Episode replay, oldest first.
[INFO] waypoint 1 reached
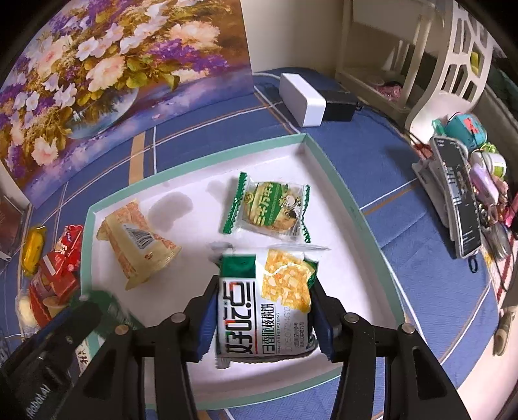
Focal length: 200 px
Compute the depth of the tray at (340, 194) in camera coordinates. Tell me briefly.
187 millimeters, roughly.
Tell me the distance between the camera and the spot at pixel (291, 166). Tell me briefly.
224 millimeters, roughly.
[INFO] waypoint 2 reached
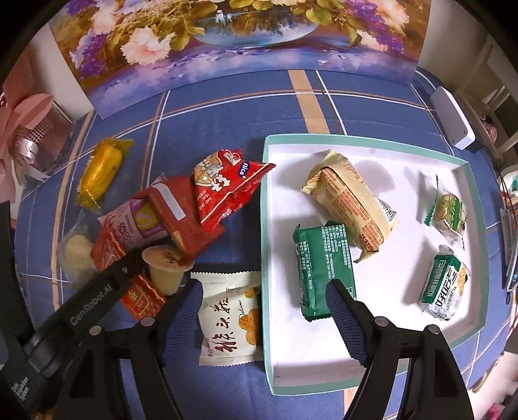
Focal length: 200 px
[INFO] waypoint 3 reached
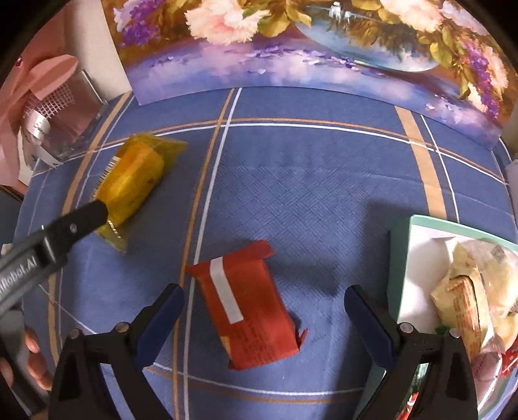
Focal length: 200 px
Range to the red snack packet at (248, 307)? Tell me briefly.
103 millimeters or so.
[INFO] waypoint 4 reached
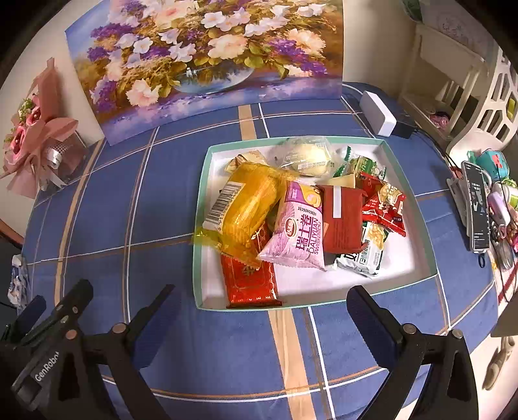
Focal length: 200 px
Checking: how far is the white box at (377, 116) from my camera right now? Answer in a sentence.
It's 296 millimeters away.
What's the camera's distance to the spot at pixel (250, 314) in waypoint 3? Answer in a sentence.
It's 102 millimeters away.
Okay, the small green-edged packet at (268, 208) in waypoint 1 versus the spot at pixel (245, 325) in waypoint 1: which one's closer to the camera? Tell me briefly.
the spot at pixel (245, 325) in waypoint 1
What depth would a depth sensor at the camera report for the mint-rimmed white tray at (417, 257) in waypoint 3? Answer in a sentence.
The mint-rimmed white tray at (417, 257) in waypoint 3 sits about 118 millimeters away.
